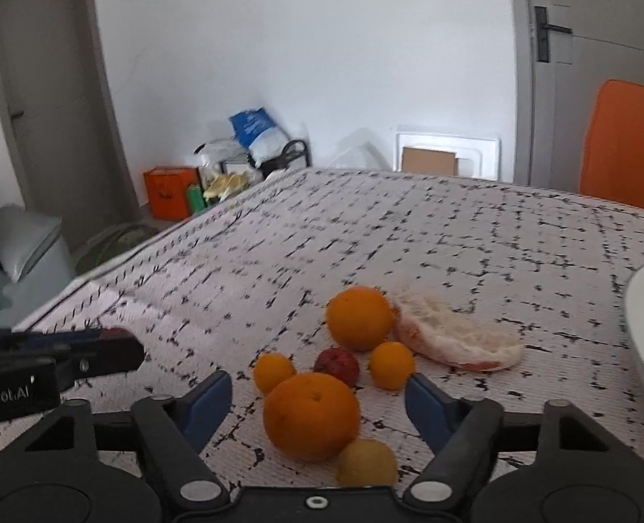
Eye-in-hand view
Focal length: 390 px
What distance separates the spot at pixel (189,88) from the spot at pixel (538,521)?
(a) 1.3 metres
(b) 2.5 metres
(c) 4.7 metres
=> (b) 2.5 metres
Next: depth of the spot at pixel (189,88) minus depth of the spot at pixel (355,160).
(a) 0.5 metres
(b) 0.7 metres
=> (a) 0.5 metres
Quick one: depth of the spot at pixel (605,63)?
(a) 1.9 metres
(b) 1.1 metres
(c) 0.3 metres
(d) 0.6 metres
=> (b) 1.1 metres
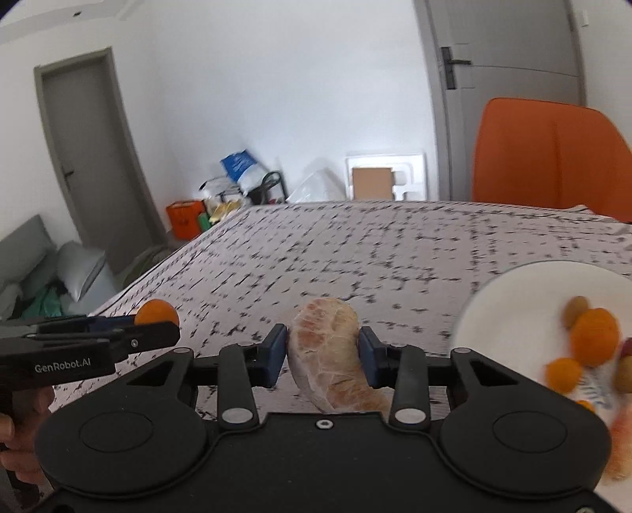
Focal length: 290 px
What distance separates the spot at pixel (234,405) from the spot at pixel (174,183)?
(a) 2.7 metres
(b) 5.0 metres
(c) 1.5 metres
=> (a) 2.7 metres
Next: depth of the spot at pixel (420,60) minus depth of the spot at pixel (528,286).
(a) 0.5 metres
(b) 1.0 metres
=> (b) 1.0 metres
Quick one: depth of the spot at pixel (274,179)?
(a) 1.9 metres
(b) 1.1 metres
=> (a) 1.9 metres
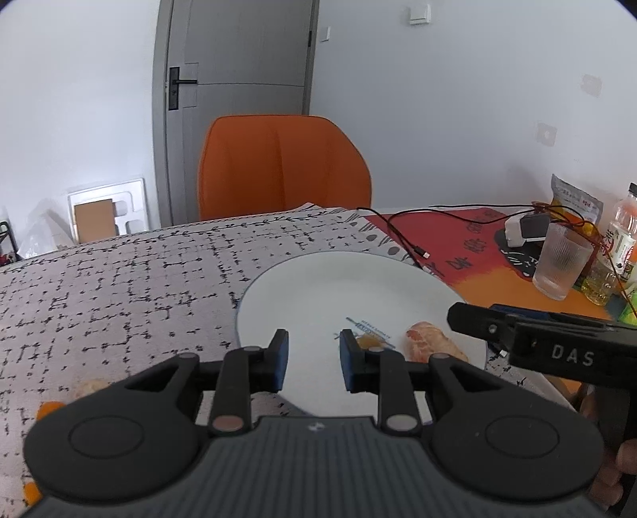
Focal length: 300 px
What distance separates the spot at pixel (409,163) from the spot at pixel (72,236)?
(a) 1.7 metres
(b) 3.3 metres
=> (a) 1.7 metres
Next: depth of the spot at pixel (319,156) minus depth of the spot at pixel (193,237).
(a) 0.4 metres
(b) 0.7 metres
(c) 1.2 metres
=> (a) 0.4 metres
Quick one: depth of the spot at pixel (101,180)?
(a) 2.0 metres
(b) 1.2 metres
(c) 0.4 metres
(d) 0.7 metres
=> (b) 1.2 metres
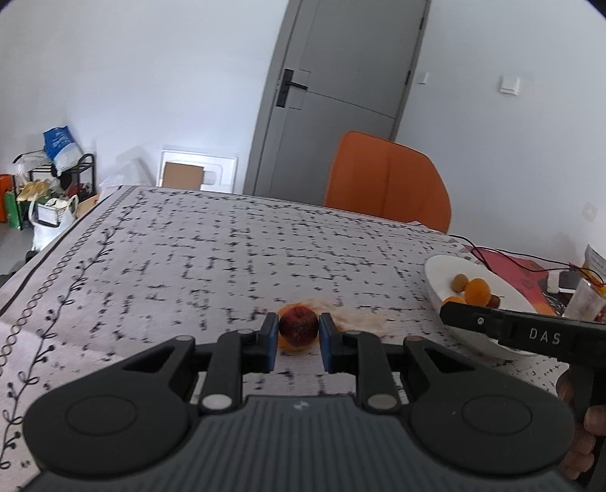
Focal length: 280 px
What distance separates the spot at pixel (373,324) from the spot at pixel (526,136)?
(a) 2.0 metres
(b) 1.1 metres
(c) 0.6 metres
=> (b) 1.1 metres
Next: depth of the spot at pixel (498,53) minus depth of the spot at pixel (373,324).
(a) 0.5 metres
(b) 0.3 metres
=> (a) 0.5 metres
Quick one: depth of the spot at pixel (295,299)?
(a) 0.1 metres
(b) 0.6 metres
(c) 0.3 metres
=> (c) 0.3 metres
